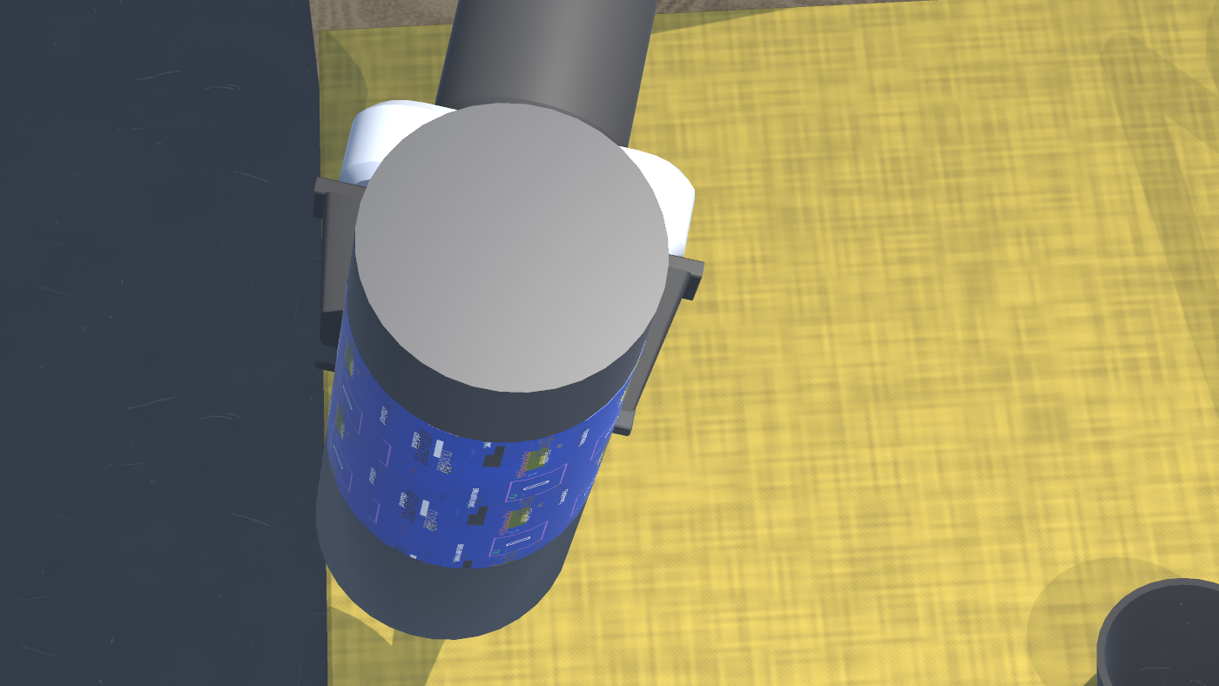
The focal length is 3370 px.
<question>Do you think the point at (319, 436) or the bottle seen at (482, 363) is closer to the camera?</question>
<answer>bottle seen at (482, 363)</answer>
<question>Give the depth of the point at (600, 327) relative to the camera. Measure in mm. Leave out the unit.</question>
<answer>933</answer>
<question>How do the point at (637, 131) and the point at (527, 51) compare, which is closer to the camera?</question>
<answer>point at (527, 51)</answer>
